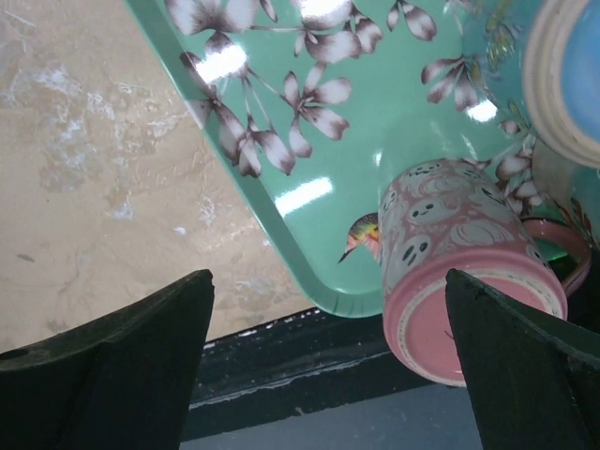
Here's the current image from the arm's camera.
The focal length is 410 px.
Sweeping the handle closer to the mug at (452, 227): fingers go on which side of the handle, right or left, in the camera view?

Right

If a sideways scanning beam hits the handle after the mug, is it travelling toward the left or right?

Right

